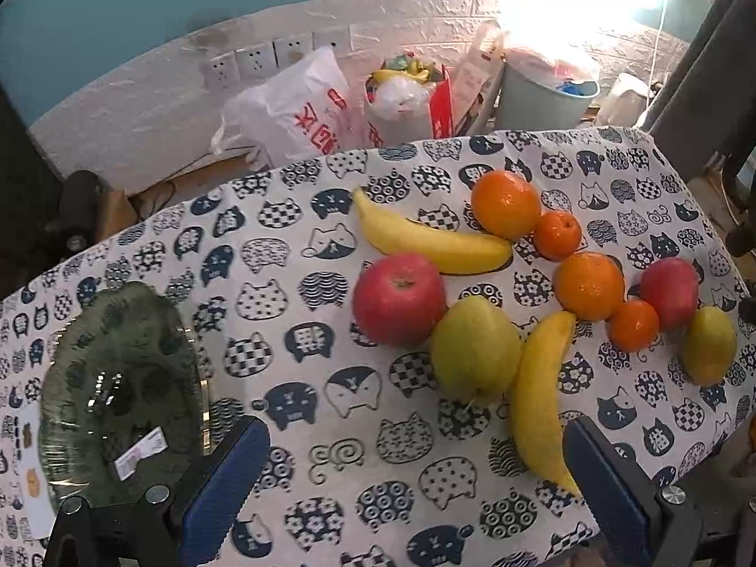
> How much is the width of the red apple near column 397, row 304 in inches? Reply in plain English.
About 2.6 in.
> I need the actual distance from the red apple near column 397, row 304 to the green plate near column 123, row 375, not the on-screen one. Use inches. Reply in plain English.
About 11.1 in.
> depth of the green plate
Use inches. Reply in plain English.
10.2 in.
